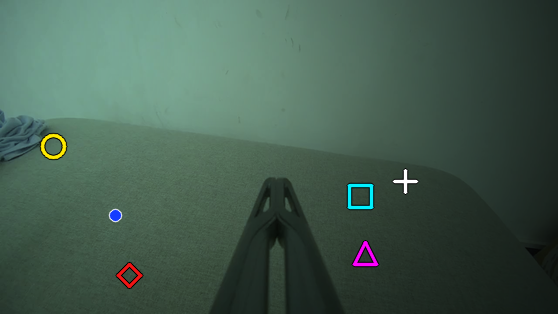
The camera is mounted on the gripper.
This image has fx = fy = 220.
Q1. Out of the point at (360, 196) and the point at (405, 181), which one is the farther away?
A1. point at (405, 181)

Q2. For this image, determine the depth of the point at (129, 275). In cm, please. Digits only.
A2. 22.0

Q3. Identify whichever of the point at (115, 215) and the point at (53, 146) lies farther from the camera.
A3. point at (53, 146)

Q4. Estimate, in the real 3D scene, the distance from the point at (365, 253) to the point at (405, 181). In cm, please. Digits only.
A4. 21.4

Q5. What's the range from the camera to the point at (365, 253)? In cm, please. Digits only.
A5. 26.3

